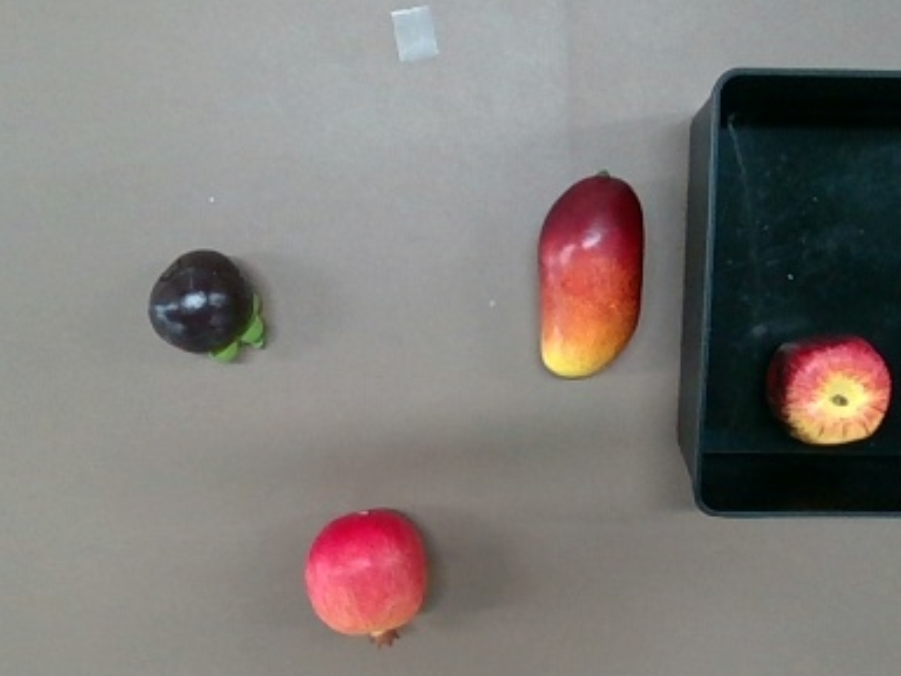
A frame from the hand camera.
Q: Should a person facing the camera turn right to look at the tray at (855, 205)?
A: no
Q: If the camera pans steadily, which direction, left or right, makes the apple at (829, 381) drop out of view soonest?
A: left
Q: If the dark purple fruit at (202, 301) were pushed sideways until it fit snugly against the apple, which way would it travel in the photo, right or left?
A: right
